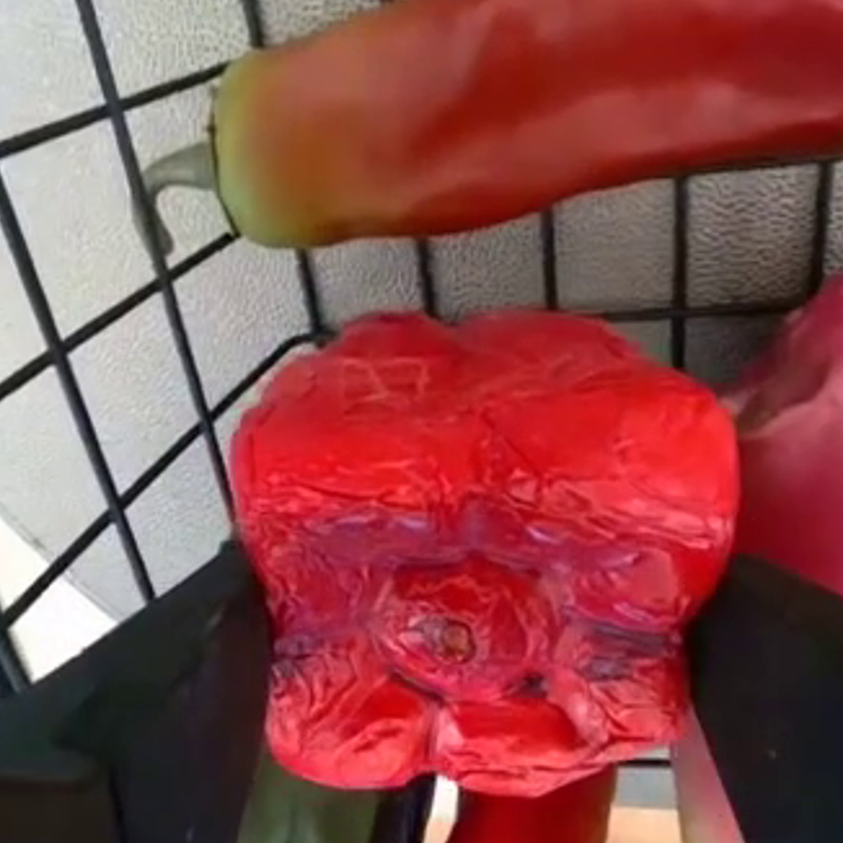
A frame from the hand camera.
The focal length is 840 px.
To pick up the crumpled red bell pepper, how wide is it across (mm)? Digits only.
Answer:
51
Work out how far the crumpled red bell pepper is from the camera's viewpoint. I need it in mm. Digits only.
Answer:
92
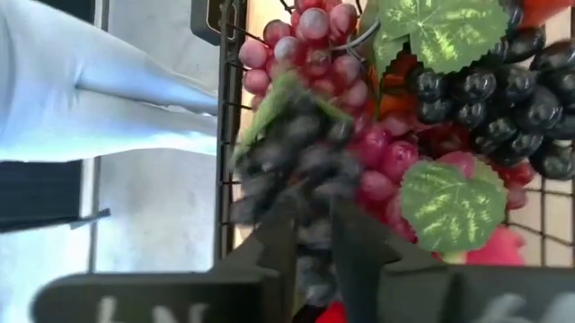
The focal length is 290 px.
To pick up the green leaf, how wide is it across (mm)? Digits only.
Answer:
55
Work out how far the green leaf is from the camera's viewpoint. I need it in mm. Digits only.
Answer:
145
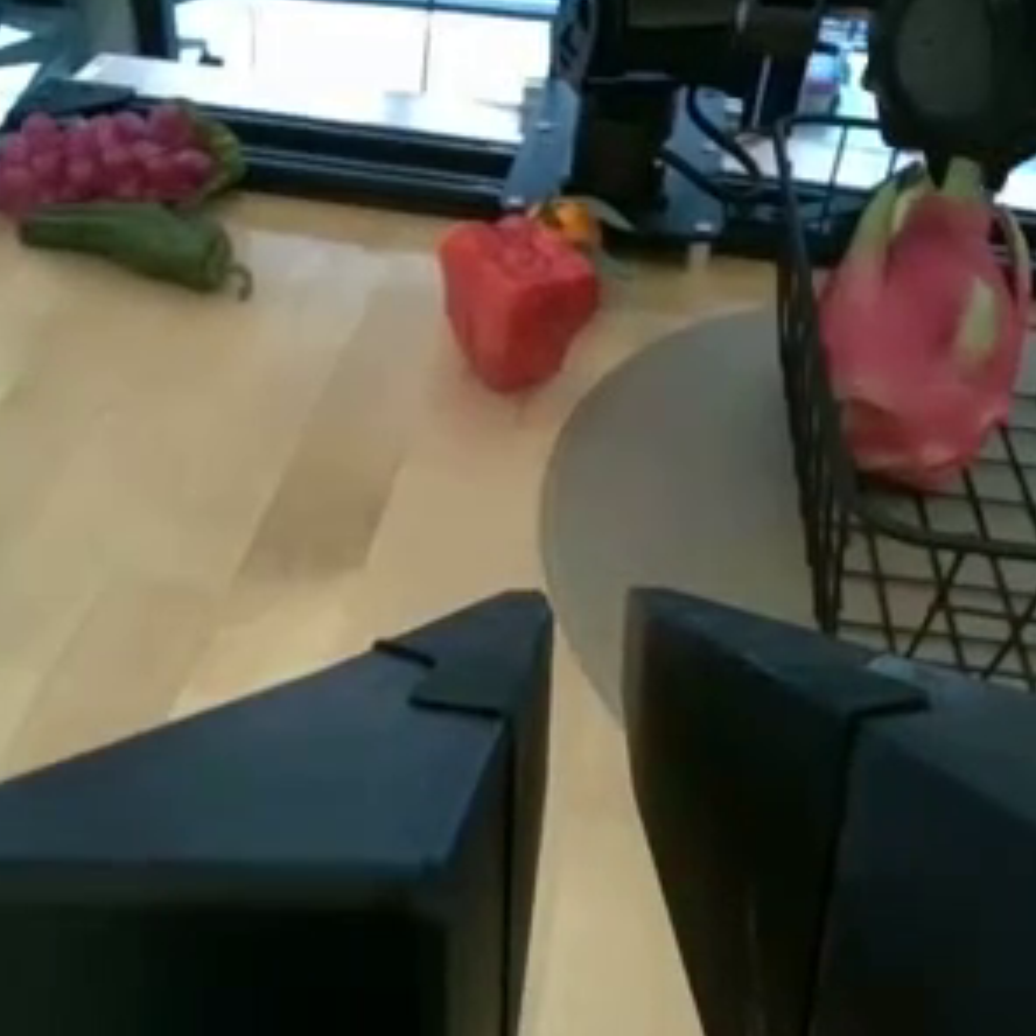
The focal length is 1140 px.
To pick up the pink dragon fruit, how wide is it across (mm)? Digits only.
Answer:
82
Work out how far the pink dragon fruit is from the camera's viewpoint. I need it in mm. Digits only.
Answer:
452
